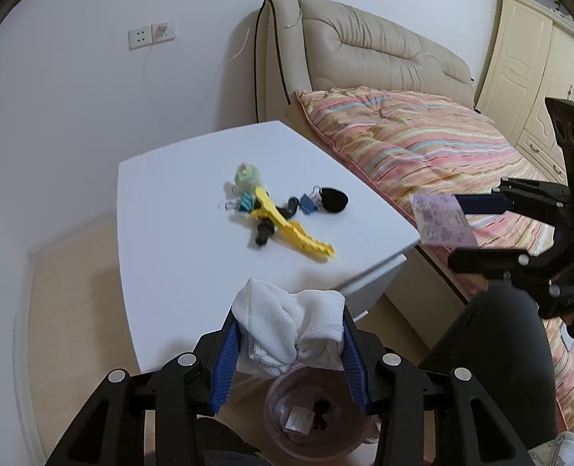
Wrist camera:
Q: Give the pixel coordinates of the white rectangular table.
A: column 175, row 206
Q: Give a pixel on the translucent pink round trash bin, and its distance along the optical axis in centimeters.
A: column 314, row 422, 45.8 centimeters
